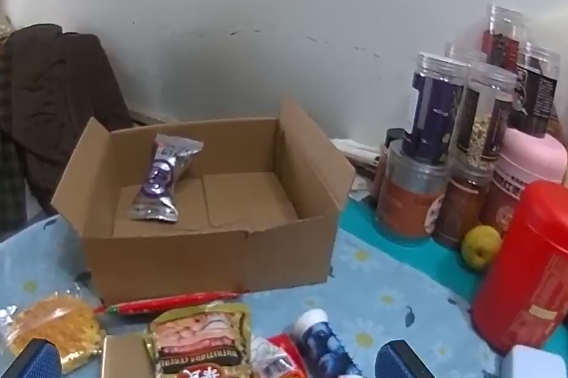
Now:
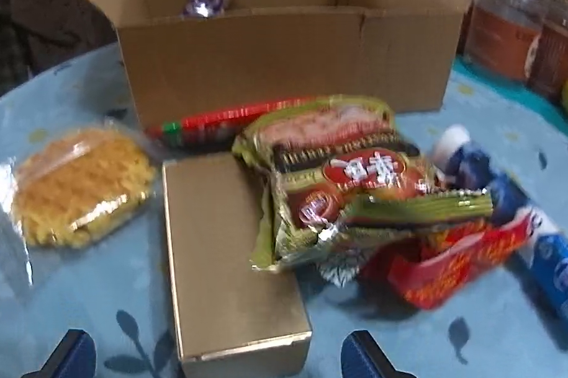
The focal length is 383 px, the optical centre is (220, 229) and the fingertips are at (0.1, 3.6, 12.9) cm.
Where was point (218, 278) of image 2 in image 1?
out of view
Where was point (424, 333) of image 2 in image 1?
out of view
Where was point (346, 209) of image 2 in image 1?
out of view
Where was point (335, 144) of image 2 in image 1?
[191, 355]
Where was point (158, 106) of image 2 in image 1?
[108, 285]
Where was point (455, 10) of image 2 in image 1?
[337, 209]
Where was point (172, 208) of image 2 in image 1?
[106, 368]
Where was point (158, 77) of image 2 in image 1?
[108, 266]
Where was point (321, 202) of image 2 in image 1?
out of view
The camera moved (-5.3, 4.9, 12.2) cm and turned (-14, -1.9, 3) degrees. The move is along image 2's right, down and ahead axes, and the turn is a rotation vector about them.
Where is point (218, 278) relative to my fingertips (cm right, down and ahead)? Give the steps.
Same point in image 1: out of view, so can't triangulate
Estimated depth ~ 13.6 cm
Right of the camera = (x - centre x) * depth / focal length = (218 - 220) * 13.6 / 383 = -0.1 cm
Down from the camera = (y - centre y) * depth / focal length = (278 - 229) * 13.6 / 383 = 1.7 cm
Offset = (right, down, depth) - fingertips = (-0.1, 1.7, 13.6) - (0.1, 3.6, 12.9) = (-0.2, -1.9, 0.7) cm
Between the fingers? maybe
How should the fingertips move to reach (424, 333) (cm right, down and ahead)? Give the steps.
Same point in image 1: out of view, so can't triangulate
Estimated depth ~ 14.8 cm
Right of the camera ~ 9.1 cm
Down from the camera ~ 4.6 cm
Offset = (right, down, depth) - fingertips = (9.1, 4.6, 14.8) - (0.1, 3.6, 12.9) = (9.0, 1.0, 1.9) cm
Between the fingers? no
